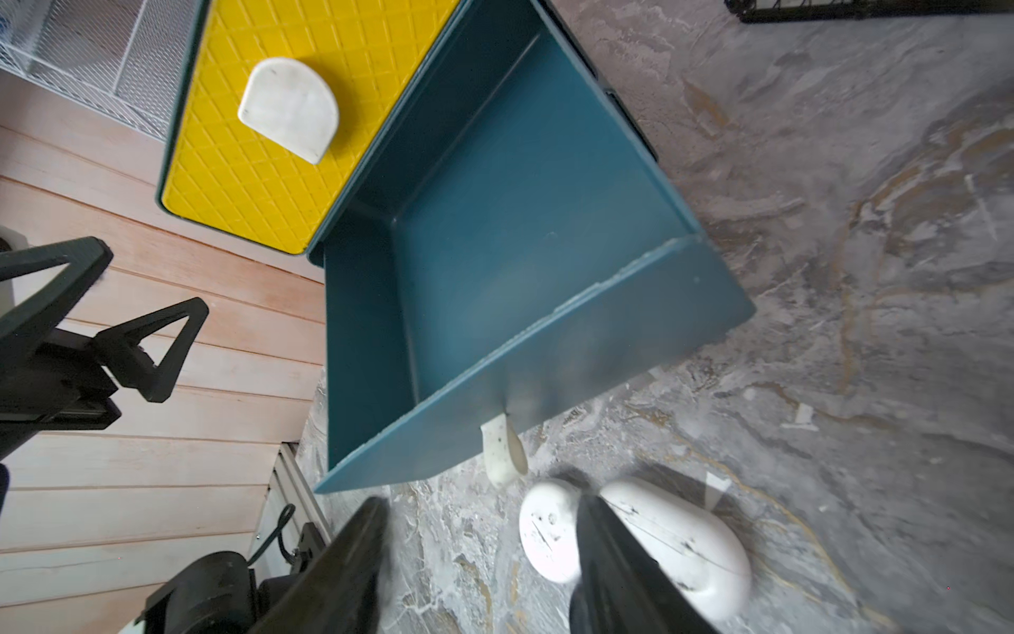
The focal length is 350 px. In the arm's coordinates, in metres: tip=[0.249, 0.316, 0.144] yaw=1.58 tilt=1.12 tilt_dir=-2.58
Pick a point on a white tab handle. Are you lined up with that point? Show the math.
White tab handle: at (503, 450)
Spot straight below the gripper: (662, 500)
Offset right in the image ≈ -0.019 m
Offset up in the image ≈ 0.017 m
Image right, in the arm's axes = (cos(yaw), sin(yaw)) = (cos(1.58), sin(1.58)) = (-0.009, 1.000)
Image up, in the arm's axes = (-sin(yaw), cos(yaw)) = (-1.000, -0.009)
Move = offset right * image right + offset up * image up = -0.019 * (-0.009, 1.000) + 0.017 * (-1.000, -0.009) = (-0.017, -0.019) m
Target = tip + move = (0.249, 0.316) + (-0.017, -0.019) = (0.232, 0.297) m
Length of the move = sqrt((-0.017)^2 + (-0.019)^2) = 0.025 m
Lined up (within 0.02 m)? 0.025 >= 0.02, so no
